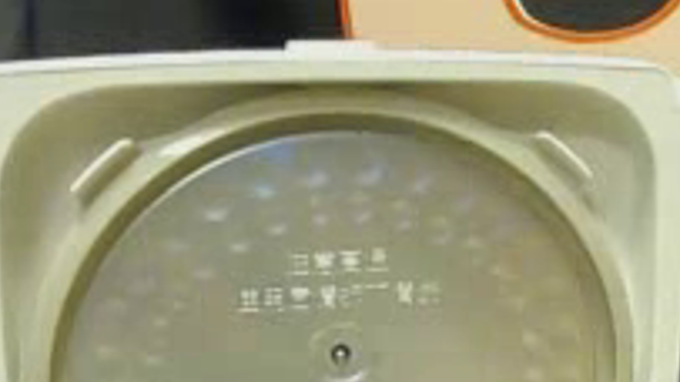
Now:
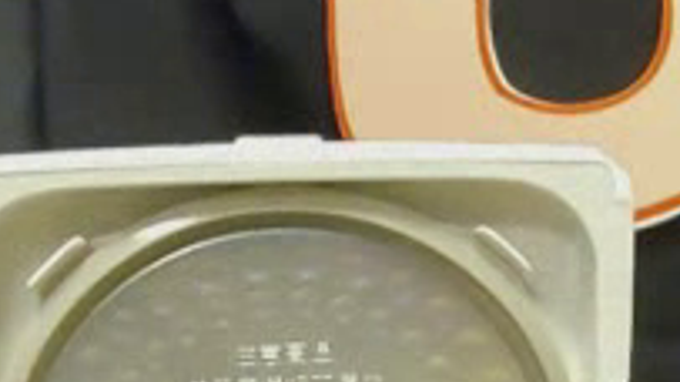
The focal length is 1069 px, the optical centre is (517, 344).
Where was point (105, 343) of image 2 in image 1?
[152, 250]
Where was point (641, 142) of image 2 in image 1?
[665, 72]
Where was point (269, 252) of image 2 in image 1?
[327, 155]
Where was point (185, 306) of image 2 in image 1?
[238, 211]
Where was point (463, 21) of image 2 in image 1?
out of view
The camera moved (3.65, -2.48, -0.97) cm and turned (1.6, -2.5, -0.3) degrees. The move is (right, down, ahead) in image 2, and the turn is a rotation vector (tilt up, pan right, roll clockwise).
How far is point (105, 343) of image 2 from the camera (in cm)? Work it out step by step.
In image 1: (152, 250)
Lens distortion: too large to triangulate
Depth by eye ~ 34.5 cm
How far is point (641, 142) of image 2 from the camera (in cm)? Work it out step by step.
In image 1: (665, 72)
Lens distortion: too large to triangulate
Depth by eye ~ 55.1 cm
